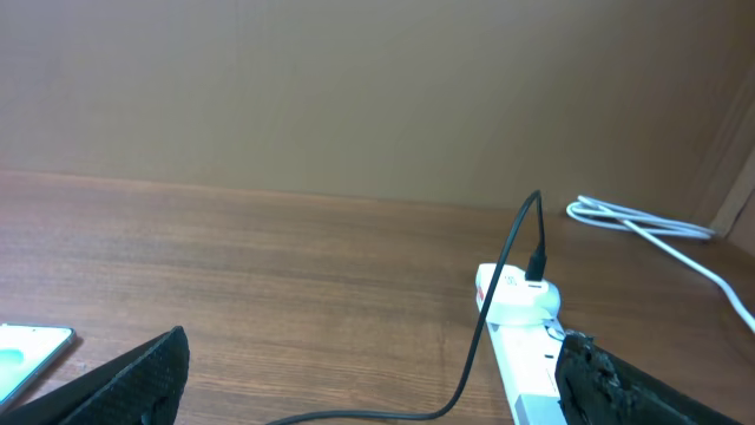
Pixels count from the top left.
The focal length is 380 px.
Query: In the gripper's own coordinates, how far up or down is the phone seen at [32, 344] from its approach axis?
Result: 156 mm down.
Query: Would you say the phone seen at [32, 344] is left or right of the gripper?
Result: Left.
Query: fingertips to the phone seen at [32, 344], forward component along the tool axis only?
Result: 163 mm.
